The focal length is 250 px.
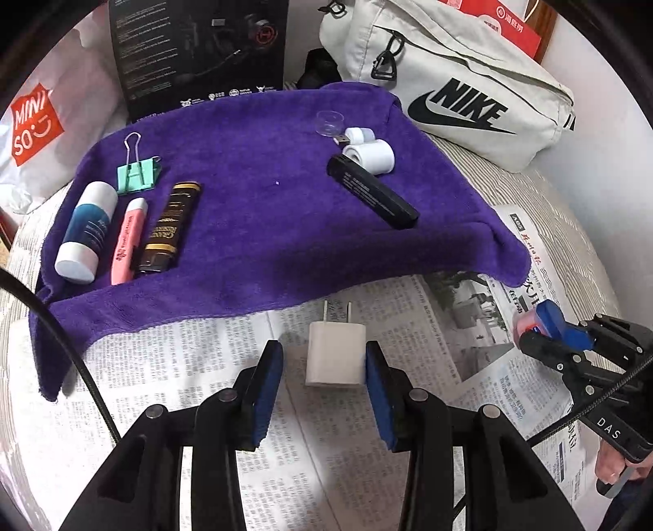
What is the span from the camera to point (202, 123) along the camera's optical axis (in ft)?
0.631

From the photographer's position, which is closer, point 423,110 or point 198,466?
point 198,466

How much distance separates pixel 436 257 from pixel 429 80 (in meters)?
0.214

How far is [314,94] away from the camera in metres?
0.207

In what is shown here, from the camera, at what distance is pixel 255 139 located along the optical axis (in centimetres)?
20.1

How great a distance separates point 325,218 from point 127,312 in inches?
5.31

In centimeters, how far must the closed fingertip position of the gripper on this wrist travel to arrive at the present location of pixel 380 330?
3.5

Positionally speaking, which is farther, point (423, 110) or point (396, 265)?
point (423, 110)

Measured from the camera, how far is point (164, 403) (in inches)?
4.15

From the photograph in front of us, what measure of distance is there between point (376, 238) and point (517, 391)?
5.78 inches

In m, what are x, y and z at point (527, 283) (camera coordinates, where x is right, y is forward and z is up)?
(0.181, 0.166, 0.000)

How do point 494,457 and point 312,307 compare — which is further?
point 312,307

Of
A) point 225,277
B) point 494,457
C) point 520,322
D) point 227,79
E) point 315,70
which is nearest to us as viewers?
point 494,457

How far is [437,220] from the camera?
0.571 ft

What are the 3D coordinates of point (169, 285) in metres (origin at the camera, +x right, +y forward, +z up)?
(-0.070, 0.099, -0.001)

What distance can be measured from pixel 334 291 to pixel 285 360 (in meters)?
0.047

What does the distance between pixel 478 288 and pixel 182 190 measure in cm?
22.8

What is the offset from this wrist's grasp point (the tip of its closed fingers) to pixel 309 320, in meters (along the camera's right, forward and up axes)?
(-0.007, 0.007, 0.015)

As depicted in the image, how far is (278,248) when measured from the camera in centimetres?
11.0

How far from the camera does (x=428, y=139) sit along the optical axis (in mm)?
183

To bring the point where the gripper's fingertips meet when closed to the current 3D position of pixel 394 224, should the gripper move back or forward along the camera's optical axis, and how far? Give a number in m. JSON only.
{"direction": "forward", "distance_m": 0.033}

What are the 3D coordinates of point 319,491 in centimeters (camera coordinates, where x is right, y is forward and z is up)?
(-0.1, 9.4, -10.4)

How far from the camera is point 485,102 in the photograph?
183 mm

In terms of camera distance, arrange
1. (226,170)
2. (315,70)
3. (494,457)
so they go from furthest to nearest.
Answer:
(315,70) > (226,170) > (494,457)

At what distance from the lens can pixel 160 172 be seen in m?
0.175

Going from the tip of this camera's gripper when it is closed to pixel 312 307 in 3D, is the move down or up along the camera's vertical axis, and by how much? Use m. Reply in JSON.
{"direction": "up", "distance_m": 0.021}
